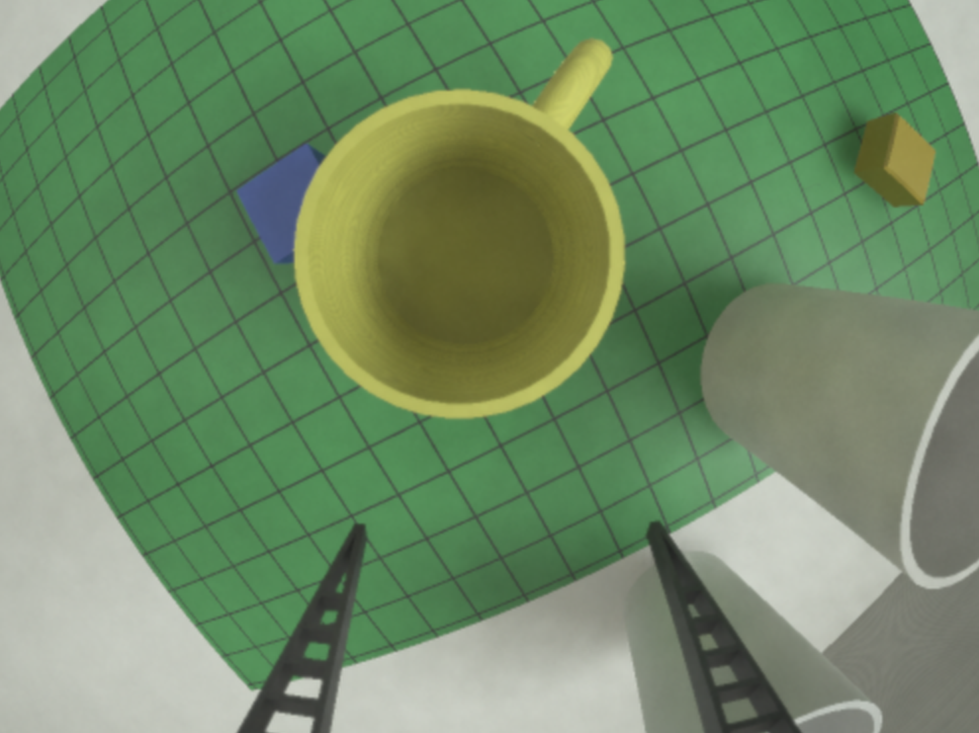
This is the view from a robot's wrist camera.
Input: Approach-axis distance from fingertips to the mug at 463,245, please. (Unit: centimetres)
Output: 8.8 cm forward.
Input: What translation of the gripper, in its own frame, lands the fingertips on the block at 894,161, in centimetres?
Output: The block at 894,161 is 16.0 cm to the right, 9.4 cm up and 8.2 cm forward.
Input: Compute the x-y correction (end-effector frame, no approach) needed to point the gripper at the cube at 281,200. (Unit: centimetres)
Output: Translate 6.9 cm to the left and 6.6 cm up.
